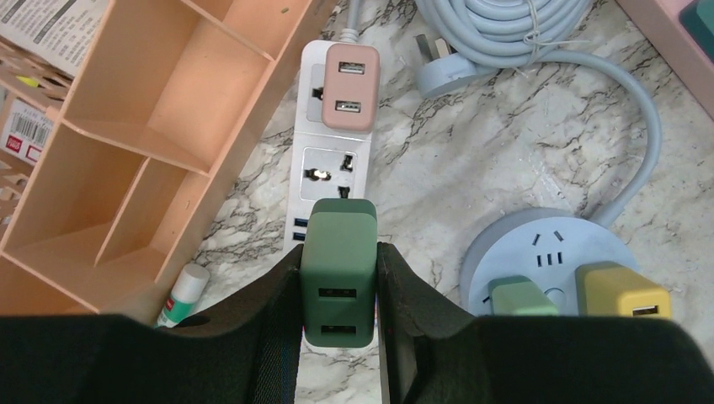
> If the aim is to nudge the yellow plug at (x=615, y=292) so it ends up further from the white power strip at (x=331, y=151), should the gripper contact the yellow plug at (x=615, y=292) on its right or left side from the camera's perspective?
left
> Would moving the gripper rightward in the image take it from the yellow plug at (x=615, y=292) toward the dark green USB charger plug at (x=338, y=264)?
no
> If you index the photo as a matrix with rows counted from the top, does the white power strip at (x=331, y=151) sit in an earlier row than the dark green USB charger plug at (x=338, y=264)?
yes
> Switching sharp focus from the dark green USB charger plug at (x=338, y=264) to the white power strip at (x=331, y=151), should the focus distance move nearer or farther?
farther
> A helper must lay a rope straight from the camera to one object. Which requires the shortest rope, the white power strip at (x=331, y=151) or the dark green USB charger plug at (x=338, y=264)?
the dark green USB charger plug
